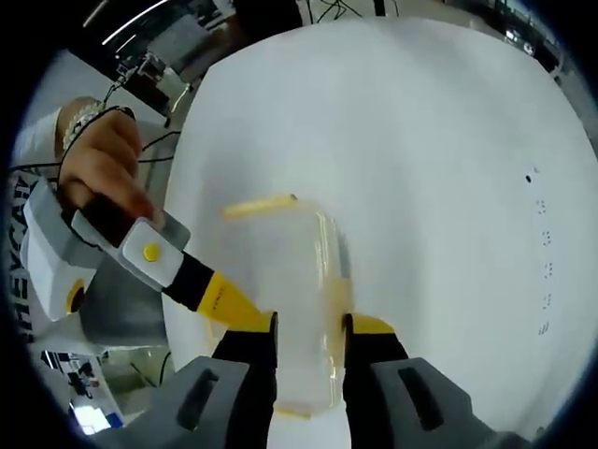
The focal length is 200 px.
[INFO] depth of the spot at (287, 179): 23.0 cm
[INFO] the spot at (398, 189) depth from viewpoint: 19.0 cm
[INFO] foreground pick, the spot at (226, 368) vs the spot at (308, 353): The spot at (226, 368)
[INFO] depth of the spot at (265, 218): 22.0 cm
